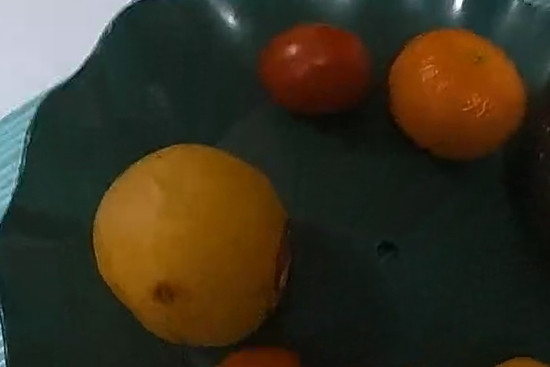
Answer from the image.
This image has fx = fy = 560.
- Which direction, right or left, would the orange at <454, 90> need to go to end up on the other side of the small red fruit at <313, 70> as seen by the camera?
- Left
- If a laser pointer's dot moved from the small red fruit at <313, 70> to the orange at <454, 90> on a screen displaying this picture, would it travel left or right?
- Right
